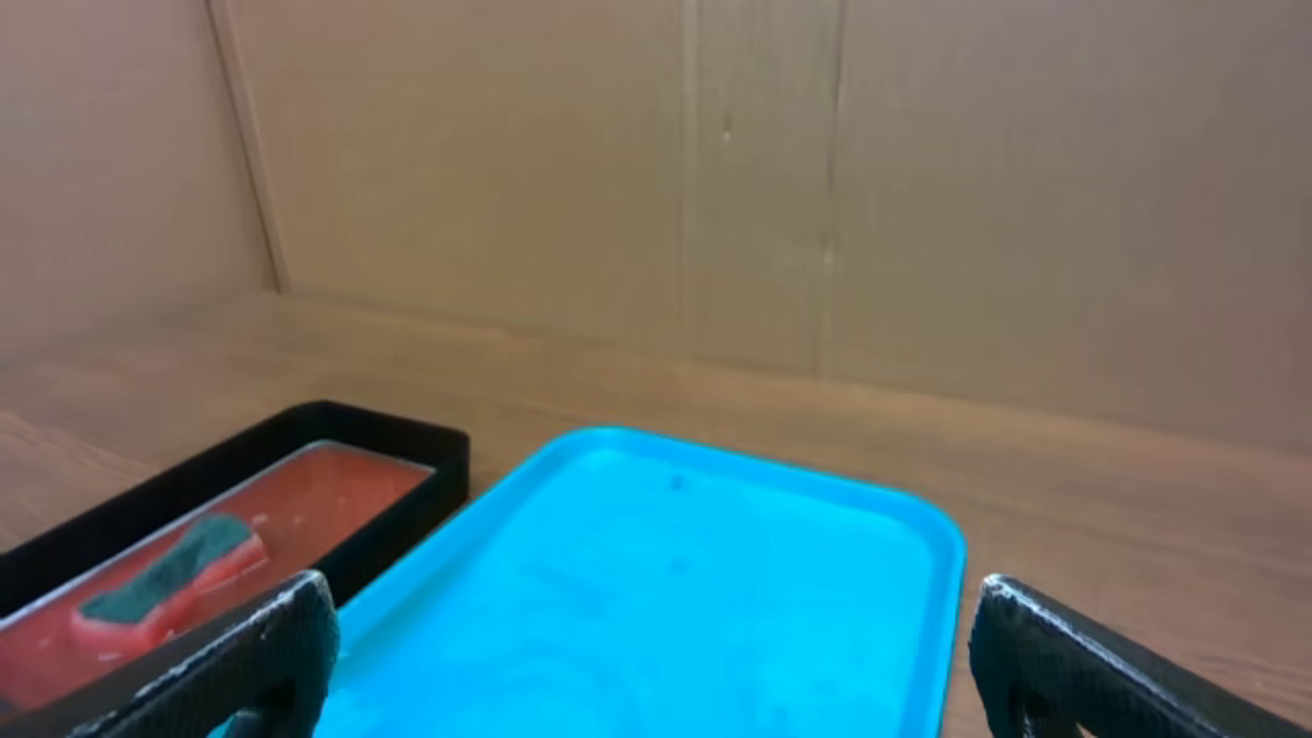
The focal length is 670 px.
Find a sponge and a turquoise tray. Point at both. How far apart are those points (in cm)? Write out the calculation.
Sponge: pixel (130, 618), depth ≈ 35.6 cm
Turquoise tray: pixel (685, 591), depth ≈ 38.4 cm
Offset in the image plane ≈ 30.2 cm
Depth offset = 38.4 - 35.6 = 2.8 cm
Straight-line distance = √(offset in the image plane² + depth offset²) = √(30.2² + 2.8²) = 30.3 cm
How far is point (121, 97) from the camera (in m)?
0.843
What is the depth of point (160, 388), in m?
0.701
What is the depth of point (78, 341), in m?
0.851
